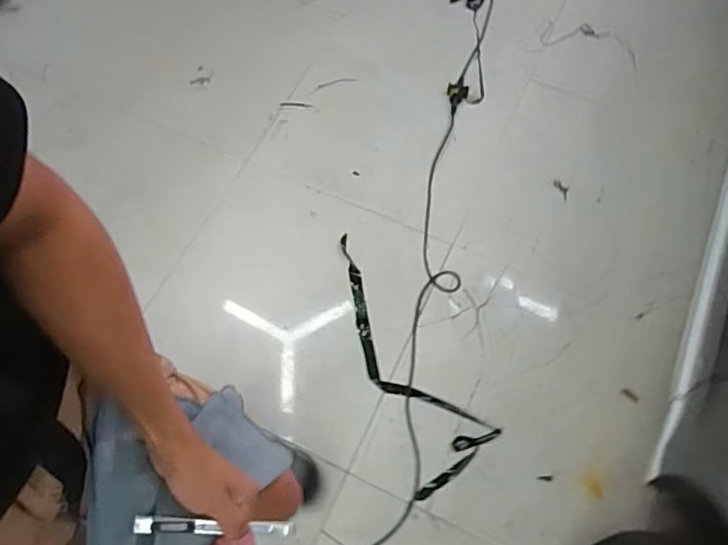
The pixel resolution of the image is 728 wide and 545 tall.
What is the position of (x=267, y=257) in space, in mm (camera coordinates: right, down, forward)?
(-246, -37, 1408)

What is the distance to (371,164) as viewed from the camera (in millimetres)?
1506

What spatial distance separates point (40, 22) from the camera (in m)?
1.594

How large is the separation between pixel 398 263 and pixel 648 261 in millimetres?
638

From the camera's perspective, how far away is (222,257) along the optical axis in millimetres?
1403

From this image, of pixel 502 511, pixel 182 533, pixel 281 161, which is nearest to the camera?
pixel 182 533

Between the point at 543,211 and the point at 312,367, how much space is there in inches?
28.30

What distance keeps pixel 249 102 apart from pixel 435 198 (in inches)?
23.74

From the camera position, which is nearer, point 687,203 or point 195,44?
point 687,203

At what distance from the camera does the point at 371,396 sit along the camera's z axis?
1248 millimetres

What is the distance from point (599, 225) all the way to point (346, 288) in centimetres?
67.9

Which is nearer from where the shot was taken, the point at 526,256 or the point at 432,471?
the point at 432,471

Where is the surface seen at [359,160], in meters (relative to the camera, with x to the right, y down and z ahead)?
(-0.011, -0.304, 1.511)

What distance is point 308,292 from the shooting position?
4.480 ft

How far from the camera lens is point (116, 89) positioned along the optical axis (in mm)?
1608

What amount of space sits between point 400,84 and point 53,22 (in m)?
1.021

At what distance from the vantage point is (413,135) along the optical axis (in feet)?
5.088

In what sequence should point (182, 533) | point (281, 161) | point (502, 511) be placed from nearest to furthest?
point (182, 533) → point (502, 511) → point (281, 161)

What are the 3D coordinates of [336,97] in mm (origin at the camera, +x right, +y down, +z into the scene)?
(-79, -505, 1603)

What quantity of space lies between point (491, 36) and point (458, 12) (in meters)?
0.151

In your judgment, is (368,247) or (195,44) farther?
(195,44)

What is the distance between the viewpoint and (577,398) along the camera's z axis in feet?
4.058

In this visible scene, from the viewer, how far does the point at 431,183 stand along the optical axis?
1483 mm
